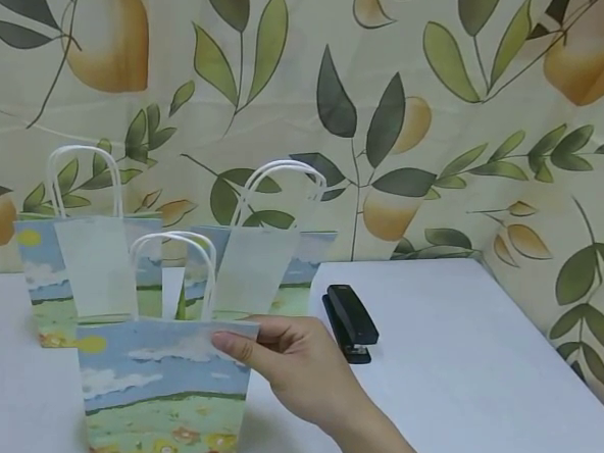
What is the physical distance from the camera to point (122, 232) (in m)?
0.467

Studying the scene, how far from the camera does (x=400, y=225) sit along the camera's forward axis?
754mm

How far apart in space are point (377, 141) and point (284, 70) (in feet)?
0.536

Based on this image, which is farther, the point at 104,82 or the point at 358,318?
the point at 358,318

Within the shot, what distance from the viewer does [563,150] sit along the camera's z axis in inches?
27.00

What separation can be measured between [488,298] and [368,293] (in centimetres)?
16.8

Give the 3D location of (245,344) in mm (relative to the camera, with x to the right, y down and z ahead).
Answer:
(-43, 104, 385)

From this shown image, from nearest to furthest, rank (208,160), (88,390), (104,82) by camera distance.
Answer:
1. (88,390)
2. (104,82)
3. (208,160)

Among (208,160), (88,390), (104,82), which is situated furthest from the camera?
(208,160)

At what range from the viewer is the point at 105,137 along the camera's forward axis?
1.758ft

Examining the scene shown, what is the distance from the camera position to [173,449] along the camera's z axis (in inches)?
18.00

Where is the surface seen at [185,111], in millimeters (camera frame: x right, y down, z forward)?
(-128, -143, 547)

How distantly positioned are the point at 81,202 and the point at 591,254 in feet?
1.993

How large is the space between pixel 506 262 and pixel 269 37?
49.0cm

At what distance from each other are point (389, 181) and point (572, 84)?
212 millimetres

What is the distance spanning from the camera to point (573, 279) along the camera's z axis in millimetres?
692

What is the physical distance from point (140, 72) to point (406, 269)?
0.504 metres

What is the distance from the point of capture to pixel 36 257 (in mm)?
462

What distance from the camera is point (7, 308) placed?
56.9cm

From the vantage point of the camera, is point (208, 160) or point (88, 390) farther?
point (208, 160)

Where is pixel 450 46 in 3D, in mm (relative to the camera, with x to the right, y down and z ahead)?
(144, -203, 589)

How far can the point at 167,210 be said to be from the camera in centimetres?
63.2
